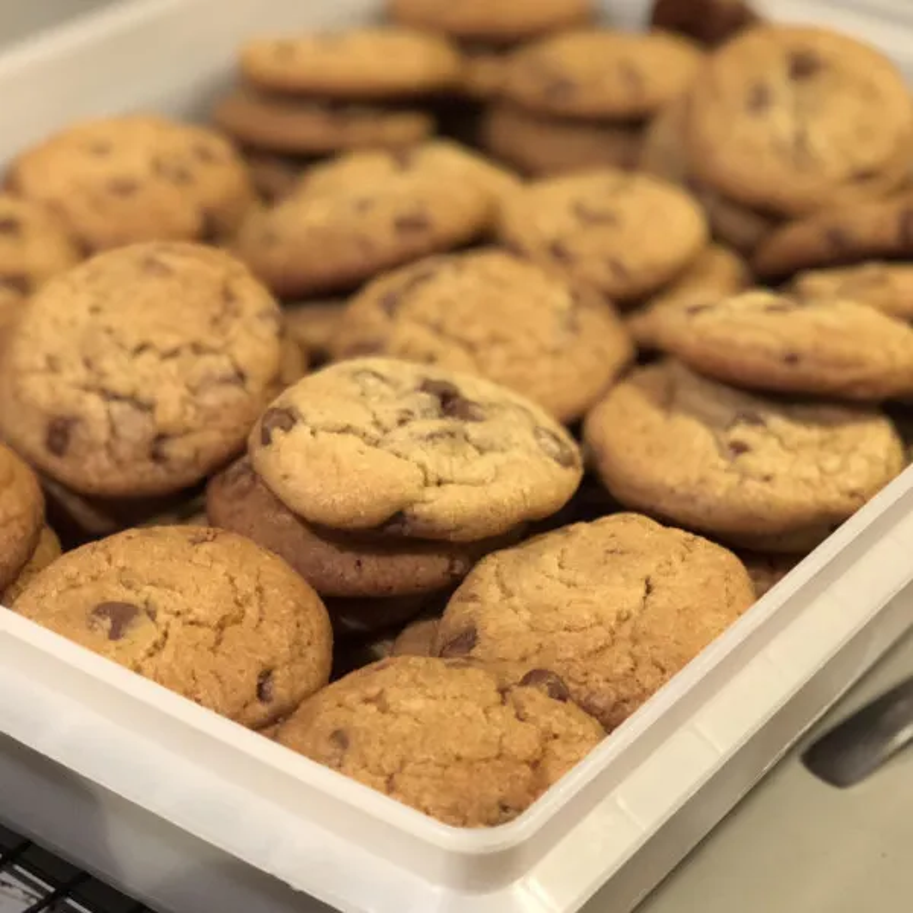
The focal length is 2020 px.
The actual length of the cookie at (414, 452) is close to 7 centimetres.
In camera coordinates, the cookie at (414, 452) has a depth of 40 centimetres.
Seen from the camera, the chocolate chip at (452, 400) lies at a depth of 42 centimetres.
